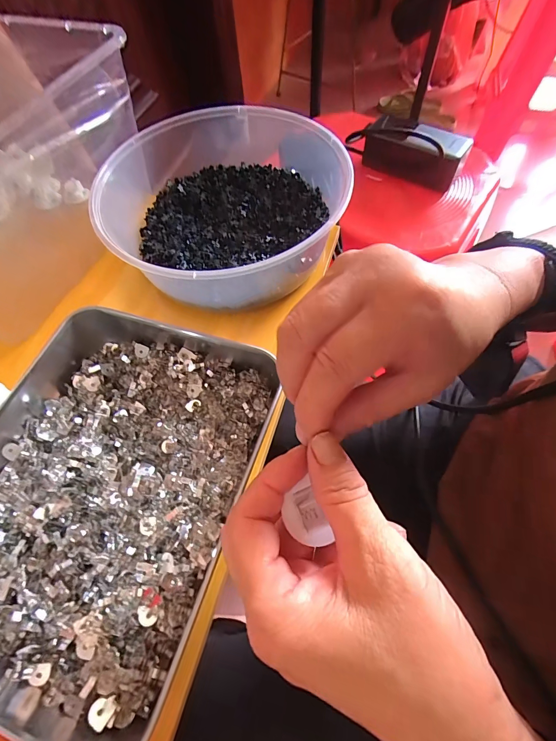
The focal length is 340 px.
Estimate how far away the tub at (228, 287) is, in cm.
35.2
